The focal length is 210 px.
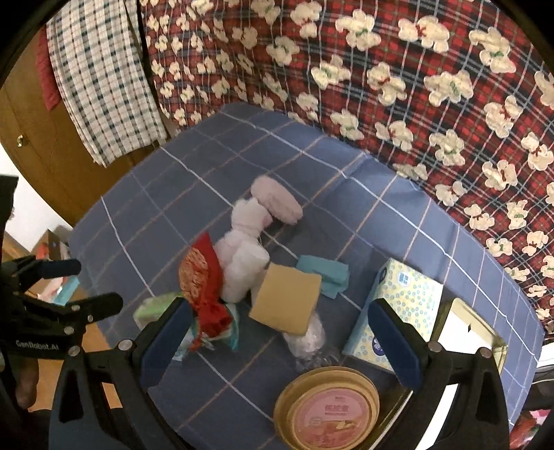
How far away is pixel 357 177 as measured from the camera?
14.36 inches

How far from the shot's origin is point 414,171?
34.1cm

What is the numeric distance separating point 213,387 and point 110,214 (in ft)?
1.188

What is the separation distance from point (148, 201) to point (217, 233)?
164 millimetres

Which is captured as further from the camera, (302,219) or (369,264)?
(302,219)

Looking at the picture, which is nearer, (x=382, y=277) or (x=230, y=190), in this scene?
(x=382, y=277)

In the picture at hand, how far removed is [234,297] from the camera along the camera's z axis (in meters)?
0.239

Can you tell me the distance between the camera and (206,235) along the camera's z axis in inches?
9.93

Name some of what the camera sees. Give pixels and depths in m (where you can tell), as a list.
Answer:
- teal cloth (325,273)
- blue checked tablecloth (346,194): 0.345 m
- green tissue pack (155,306): 0.213 m
- tan sponge block (285,299): 0.200 m
- pink label (328,408): 0.158 m
- gold tin box (467,332)

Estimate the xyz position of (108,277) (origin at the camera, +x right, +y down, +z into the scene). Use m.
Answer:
(-0.284, 0.065, 0.263)

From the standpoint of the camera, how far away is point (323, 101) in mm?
350

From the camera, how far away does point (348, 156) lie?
0.391 m

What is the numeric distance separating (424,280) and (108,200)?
0.575m

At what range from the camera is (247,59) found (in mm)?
354

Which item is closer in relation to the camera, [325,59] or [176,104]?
[325,59]

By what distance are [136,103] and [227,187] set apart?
2.409 feet

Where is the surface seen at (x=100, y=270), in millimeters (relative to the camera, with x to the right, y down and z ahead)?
(-308, 56, 267)

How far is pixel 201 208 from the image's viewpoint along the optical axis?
0.327 m
